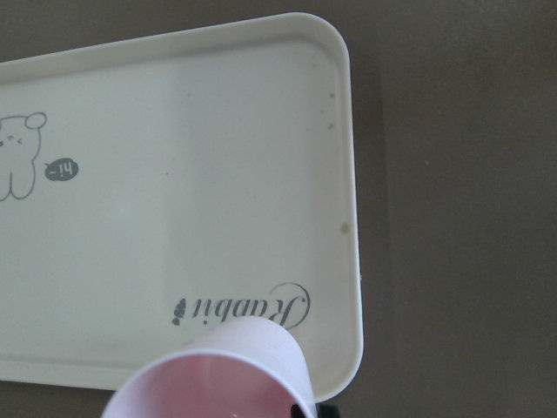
**I need the actual distance from the spot at (385, 160) to the spot at (451, 79), not the on-screen one.**
About 2.2 inches.

**Could you check if the spot at (95, 153) is closer to the camera than 20 inches? Return a boolean.**
True

**depth from camera for the spot at (385, 160)**
About 9.0 inches.

**How far away does the spot at (432, 100) sit from the point where this was shot?**
About 8.9 inches.

**distance camera the spot at (401, 221)**
About 8.8 inches.

**Checking: how far is the spot at (313, 312) from my camera right now?**
About 9.1 inches.

**Taking depth into account, what's the distance between the spot at (313, 312) and the spot at (401, 221)?**
About 2.8 inches.

